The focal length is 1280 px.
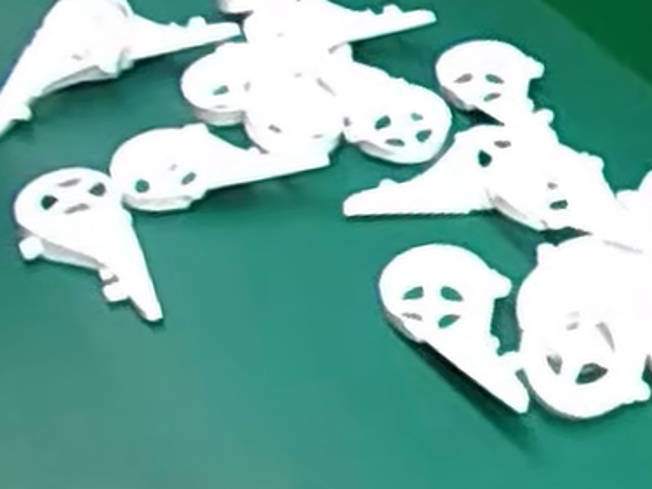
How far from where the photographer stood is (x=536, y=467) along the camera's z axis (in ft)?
1.55

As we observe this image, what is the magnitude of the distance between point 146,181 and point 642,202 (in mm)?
218

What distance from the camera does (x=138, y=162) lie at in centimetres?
58.0

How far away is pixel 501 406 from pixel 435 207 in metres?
0.11

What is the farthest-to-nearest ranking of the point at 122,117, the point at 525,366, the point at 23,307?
the point at 122,117 > the point at 23,307 > the point at 525,366

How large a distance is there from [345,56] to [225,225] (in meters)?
0.12

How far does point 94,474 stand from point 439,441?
0.13 m

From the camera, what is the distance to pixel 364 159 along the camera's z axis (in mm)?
574

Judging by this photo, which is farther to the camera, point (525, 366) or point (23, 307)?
point (23, 307)

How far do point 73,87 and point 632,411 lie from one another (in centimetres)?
30.5

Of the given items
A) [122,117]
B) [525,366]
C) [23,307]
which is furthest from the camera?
[122,117]

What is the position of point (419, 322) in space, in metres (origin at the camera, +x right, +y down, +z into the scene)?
(0.039, 0.032, 0.525)

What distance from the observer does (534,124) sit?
57.4 centimetres

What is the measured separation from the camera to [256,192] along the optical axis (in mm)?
566

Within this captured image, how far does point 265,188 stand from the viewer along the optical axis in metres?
0.57

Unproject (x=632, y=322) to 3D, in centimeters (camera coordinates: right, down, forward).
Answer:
(11.8, 3.0, 48.9)

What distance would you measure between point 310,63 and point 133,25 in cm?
8.9

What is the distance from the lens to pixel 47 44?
0.62m

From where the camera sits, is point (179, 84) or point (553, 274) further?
point (179, 84)

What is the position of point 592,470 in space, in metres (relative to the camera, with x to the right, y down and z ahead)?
(0.097, 0.082, 0.469)

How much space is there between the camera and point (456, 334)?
0.51m

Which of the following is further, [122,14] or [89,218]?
[122,14]

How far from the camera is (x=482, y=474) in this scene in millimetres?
475
